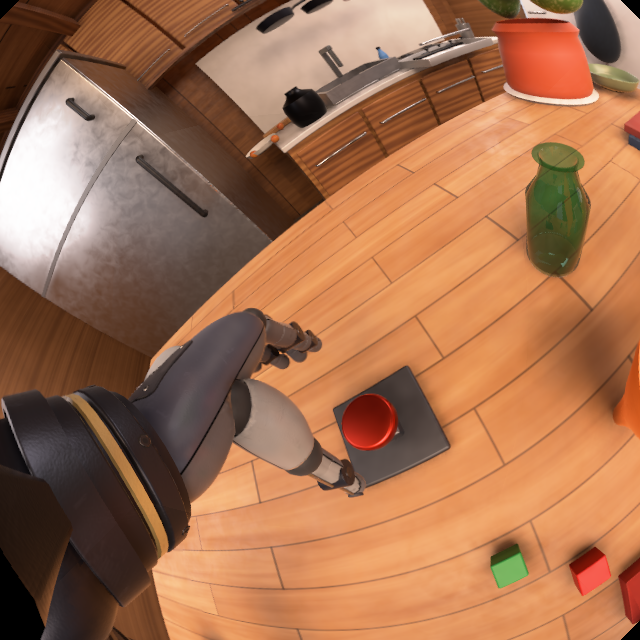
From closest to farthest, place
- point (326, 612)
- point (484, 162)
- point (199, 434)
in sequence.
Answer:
1. point (199, 434)
2. point (326, 612)
3. point (484, 162)

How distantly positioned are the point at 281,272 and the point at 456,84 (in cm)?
181.5

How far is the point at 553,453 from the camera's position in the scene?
16.0 centimetres

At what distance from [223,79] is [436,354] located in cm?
232.3

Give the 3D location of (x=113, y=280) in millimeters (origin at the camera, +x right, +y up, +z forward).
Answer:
(-1186, 227, 1186)

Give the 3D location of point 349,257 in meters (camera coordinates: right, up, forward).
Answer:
(0.051, 0.109, 0.451)

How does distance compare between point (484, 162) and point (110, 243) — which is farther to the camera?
point (110, 243)

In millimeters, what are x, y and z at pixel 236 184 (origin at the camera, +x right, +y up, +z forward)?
(-521, 846, 1449)

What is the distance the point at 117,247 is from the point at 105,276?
220 mm

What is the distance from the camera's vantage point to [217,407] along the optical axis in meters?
0.079

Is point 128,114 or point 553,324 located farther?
point 128,114

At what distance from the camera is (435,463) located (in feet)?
0.751

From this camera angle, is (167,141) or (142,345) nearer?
(167,141)

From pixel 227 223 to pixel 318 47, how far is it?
1.736 meters

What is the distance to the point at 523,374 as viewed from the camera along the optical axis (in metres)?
0.216

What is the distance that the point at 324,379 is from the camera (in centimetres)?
36.2

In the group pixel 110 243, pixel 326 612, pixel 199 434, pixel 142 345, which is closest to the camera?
pixel 199 434

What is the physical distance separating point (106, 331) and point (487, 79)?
128.46 inches

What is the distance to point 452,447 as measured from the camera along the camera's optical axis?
227mm

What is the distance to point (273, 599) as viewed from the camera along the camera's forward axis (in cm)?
21.7

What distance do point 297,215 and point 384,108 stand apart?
1484 millimetres

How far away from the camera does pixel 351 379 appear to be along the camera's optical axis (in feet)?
1.108

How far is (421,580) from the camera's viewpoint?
0.535ft
